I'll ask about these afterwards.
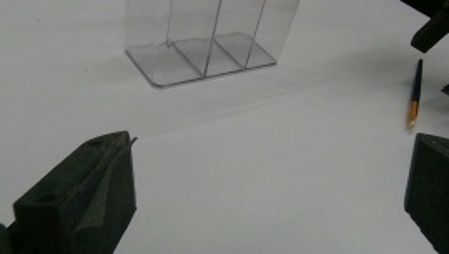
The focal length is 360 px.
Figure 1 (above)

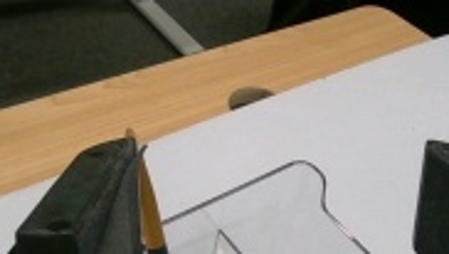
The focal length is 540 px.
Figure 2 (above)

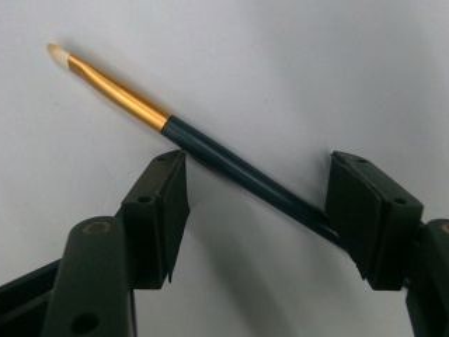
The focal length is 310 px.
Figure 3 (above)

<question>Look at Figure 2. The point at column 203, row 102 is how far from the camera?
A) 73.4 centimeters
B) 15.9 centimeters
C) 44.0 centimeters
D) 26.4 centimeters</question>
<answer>C)</answer>
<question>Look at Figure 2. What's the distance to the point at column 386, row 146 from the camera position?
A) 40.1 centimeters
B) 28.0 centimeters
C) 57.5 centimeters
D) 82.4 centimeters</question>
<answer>A)</answer>
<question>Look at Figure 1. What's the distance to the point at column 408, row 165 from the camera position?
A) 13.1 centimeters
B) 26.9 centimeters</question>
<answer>B)</answer>
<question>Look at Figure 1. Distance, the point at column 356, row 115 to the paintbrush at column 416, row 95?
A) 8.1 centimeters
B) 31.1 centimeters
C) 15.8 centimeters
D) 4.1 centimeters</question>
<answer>A)</answer>
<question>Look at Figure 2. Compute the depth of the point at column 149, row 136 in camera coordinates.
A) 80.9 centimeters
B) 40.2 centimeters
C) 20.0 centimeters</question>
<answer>B)</answer>
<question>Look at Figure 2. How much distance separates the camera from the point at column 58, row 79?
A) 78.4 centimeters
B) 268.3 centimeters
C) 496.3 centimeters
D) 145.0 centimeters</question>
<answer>D)</answer>
